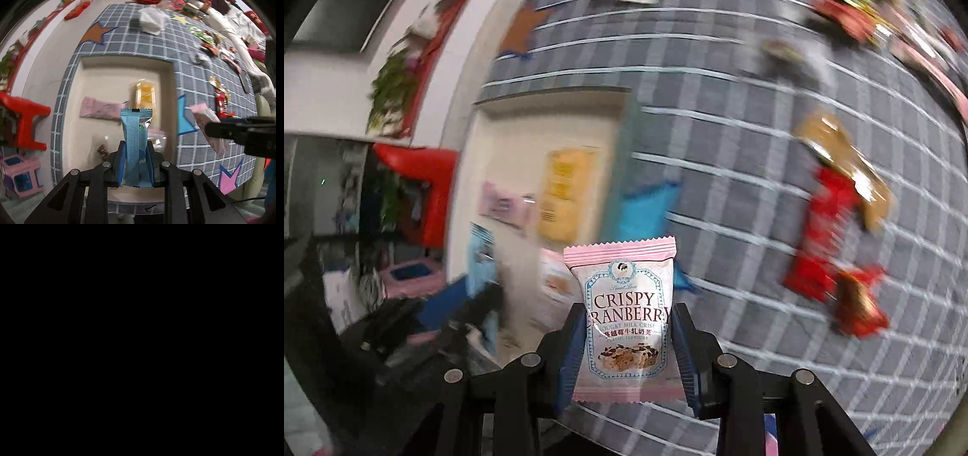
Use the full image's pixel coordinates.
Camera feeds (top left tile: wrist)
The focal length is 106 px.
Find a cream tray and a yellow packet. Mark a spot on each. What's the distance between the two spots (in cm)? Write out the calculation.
Cream tray: pixel (107, 75), depth ≈ 20.5 cm
Yellow packet: pixel (146, 95), depth ≈ 19.0 cm
Gap in the image plane ≈ 9.2 cm
Depth gap = 20.5 - 19.0 = 1.5 cm
Straight-line distance = √(gap in the image plane² + depth gap²) = √(9.2² + 1.5²) = 9.3 cm
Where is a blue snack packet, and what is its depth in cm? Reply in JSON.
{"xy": [136, 138], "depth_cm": 11.7}
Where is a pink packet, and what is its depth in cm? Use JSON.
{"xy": [98, 109], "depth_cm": 18.7}
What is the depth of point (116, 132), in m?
0.188
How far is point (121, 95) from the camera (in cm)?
20.0
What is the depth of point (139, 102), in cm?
18.7
